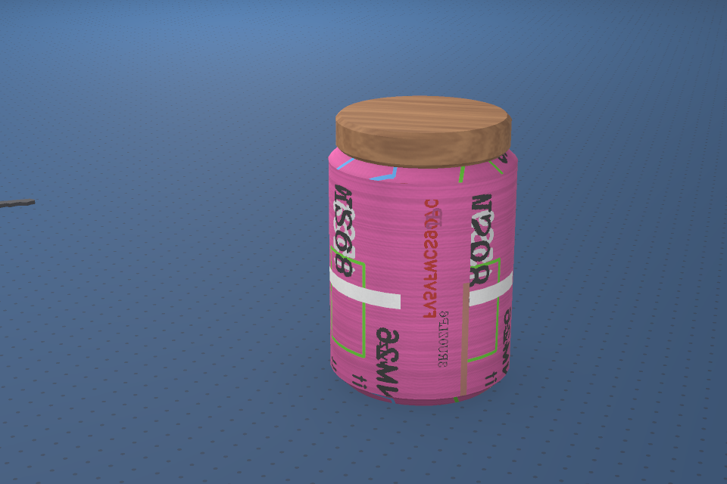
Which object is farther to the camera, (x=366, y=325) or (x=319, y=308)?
(x=319, y=308)

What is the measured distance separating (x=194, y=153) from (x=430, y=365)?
46.8 centimetres

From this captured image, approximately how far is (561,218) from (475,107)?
264 mm

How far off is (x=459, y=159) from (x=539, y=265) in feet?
0.727

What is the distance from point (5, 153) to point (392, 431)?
54.3cm

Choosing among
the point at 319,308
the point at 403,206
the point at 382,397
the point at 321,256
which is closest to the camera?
the point at 403,206

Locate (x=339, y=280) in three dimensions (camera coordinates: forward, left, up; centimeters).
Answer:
(53.7, 1.0, -1.7)

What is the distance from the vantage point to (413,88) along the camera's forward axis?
3.884 feet

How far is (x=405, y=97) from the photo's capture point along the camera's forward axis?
0.564 meters

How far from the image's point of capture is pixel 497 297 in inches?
20.97

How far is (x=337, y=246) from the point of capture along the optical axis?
534 millimetres

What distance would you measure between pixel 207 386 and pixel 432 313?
112 millimetres

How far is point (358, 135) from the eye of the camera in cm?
51.0

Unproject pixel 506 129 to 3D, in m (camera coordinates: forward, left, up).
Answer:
(0.518, -0.060, 0.047)

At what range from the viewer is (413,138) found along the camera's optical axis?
0.498 metres

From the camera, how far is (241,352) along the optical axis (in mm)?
593

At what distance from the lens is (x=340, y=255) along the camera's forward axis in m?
0.532

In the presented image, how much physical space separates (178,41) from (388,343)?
3.218 ft

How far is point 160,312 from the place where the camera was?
64.2 cm

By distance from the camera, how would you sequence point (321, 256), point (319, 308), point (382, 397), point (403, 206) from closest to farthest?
point (403, 206), point (382, 397), point (319, 308), point (321, 256)

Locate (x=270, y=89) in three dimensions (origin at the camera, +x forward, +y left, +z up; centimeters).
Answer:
(117.8, 8.8, 14.5)

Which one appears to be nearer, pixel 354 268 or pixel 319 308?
pixel 354 268
